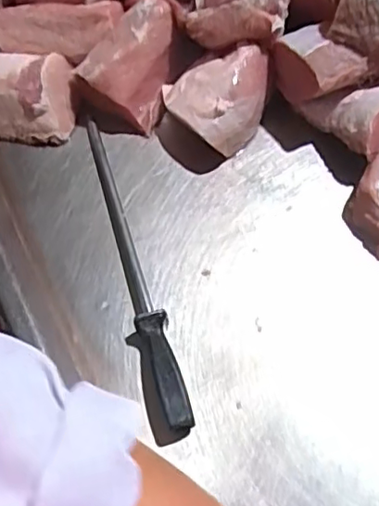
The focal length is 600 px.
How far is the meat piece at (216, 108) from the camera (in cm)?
73.1
